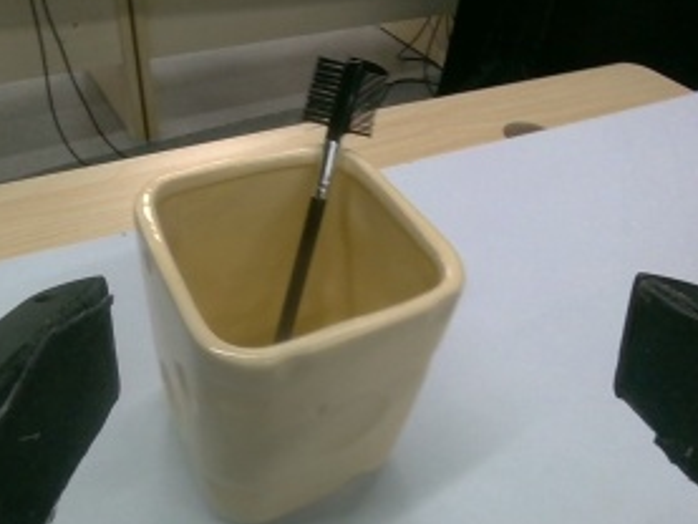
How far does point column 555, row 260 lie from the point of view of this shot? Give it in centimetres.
about 33.7 centimetres

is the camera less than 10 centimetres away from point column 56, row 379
yes

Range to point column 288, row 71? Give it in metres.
about 1.786 metres

